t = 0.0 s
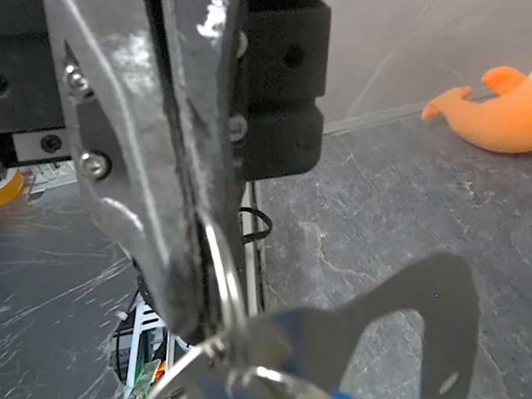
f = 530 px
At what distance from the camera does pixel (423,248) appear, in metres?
0.531 meters.
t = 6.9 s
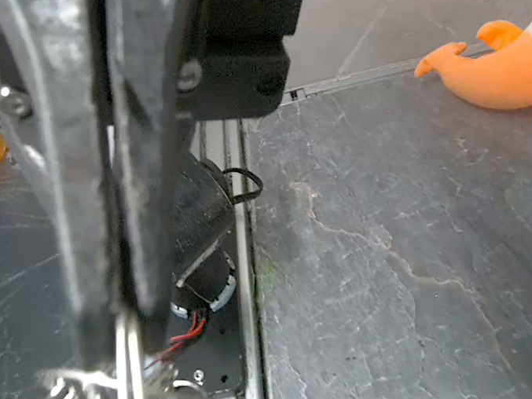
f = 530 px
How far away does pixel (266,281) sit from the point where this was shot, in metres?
0.501 meters.
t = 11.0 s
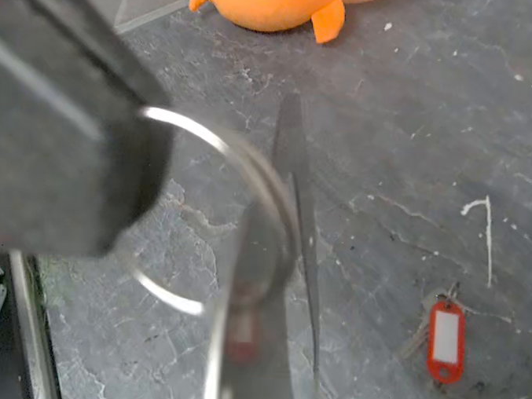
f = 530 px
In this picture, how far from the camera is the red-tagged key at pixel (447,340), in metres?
0.350 meters.
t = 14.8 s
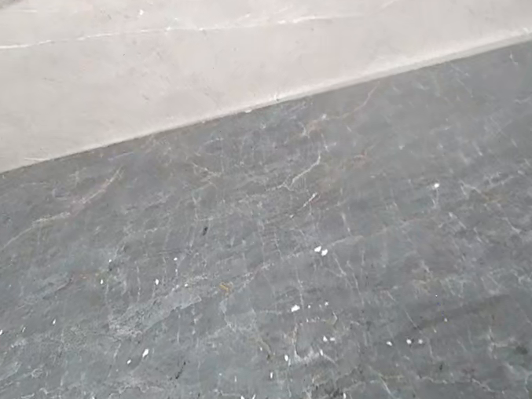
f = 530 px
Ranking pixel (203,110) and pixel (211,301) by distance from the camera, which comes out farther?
Pixel (203,110).
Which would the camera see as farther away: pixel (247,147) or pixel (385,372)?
Pixel (247,147).
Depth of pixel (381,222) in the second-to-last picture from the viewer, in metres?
0.404 meters.
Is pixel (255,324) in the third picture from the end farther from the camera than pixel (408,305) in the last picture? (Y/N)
Y.
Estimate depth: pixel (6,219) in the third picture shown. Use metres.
0.052 meters.
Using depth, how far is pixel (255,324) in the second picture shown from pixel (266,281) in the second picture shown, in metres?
0.040 meters.
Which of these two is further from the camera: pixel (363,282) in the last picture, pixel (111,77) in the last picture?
Pixel (111,77) in the last picture.
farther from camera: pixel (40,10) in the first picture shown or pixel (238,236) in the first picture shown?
Pixel (40,10) in the first picture shown.
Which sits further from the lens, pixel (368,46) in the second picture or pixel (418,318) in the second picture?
Pixel (368,46) in the second picture.
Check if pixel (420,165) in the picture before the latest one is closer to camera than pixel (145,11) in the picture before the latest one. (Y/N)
Y.
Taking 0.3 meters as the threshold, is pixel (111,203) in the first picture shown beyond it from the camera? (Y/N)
N.
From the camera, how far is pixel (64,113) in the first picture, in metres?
0.127 meters.
